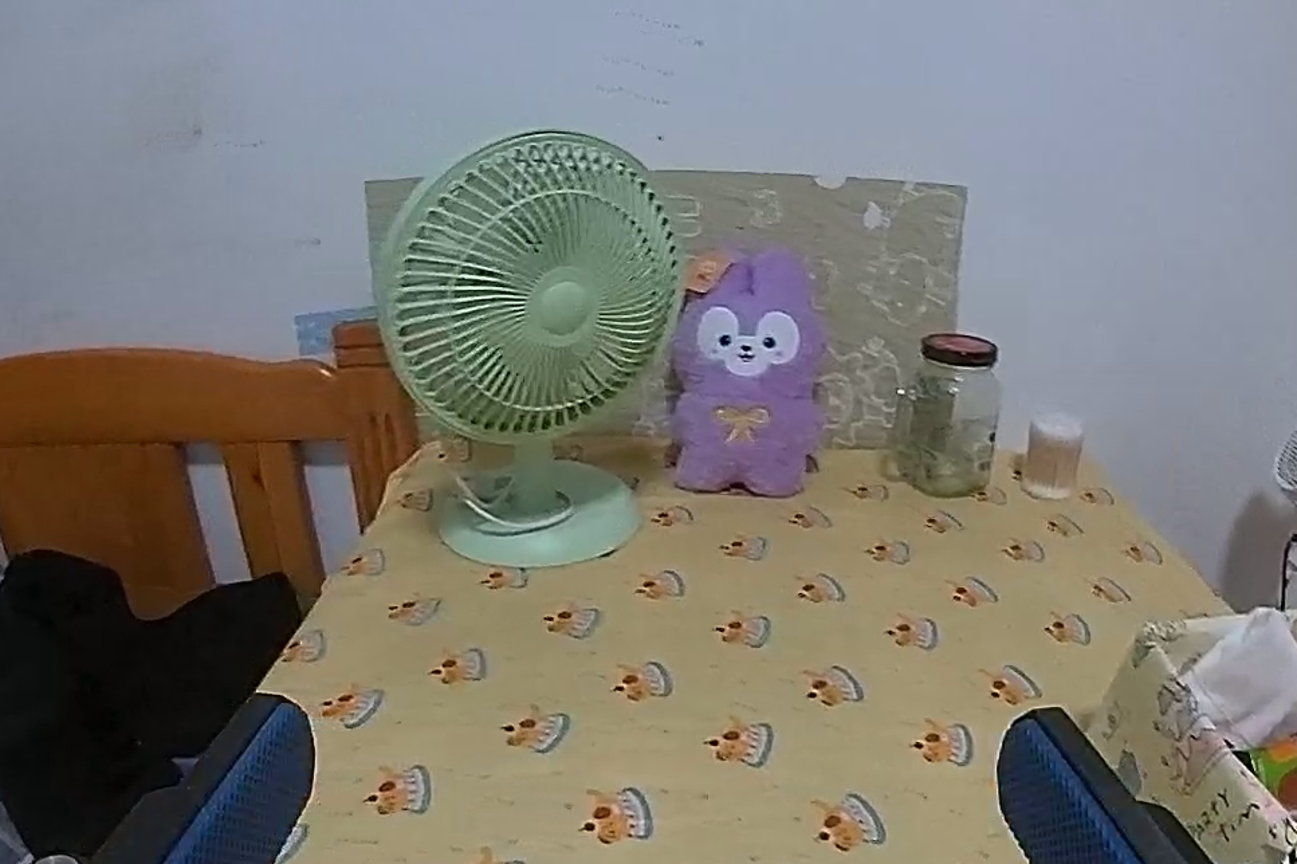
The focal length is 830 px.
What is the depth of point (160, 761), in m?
0.740
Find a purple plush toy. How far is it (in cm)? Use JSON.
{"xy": [750, 342], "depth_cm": 73.3}
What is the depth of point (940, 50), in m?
0.694
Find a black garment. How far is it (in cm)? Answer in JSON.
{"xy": [87, 692], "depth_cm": 69.7}
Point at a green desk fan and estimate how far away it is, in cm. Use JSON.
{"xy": [526, 275], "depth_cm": 51.3}
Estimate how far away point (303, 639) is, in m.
0.535
